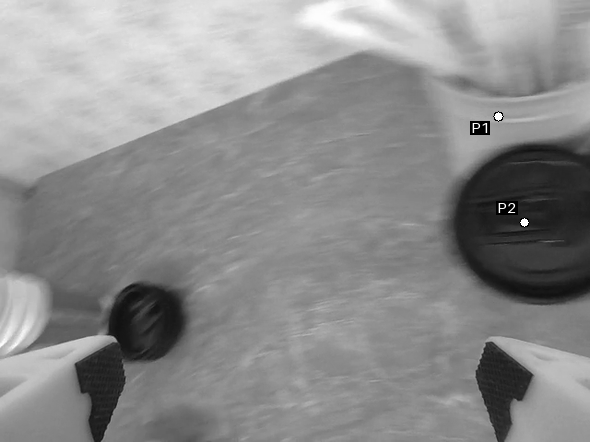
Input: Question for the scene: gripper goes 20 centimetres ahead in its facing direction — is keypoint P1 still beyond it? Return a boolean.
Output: false
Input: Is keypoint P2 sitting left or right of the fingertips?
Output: I'm going with right.
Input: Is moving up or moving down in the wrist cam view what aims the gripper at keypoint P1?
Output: Move up in the image.
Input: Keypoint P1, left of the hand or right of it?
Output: Right for keypoint P1.
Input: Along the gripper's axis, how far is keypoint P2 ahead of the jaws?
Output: 9.8 centimetres along the approach axis.
